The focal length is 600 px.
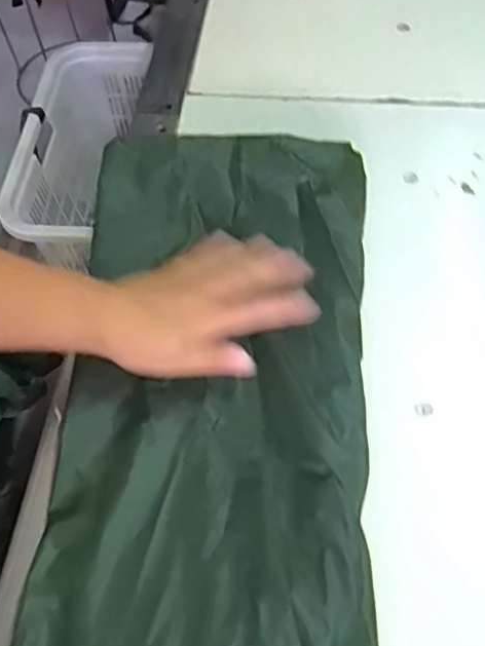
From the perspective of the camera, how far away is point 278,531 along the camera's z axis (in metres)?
0.381

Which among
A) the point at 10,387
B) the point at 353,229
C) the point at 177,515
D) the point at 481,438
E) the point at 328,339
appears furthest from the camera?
the point at 10,387

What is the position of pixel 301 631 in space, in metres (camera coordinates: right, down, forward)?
(0.034, 0.174, 0.337)

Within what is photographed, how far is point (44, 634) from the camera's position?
14.15 inches

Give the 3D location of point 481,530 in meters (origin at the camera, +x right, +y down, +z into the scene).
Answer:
(0.221, 0.192, 0.547)

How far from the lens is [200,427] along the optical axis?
1.434 ft

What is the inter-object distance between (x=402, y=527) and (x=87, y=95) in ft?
4.511

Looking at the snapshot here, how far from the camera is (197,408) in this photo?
446mm

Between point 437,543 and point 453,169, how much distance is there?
1.185 ft

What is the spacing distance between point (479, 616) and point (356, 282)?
0.312m

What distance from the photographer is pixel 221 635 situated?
33.9 cm

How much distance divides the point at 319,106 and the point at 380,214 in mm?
148

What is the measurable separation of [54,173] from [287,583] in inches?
49.94

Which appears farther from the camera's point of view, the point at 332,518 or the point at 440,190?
the point at 440,190

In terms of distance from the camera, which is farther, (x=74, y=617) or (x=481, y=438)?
(x=481, y=438)

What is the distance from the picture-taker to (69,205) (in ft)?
4.846

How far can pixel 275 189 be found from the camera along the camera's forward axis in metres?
0.535

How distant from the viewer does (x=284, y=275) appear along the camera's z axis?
1.490ft

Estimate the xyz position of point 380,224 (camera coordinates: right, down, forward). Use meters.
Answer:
(0.138, -0.098, 0.592)

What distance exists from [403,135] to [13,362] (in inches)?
33.31

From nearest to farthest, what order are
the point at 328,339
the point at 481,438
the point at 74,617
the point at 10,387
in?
the point at 74,617, the point at 328,339, the point at 481,438, the point at 10,387

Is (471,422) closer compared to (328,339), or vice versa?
(328,339)

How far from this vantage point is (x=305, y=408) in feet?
1.390
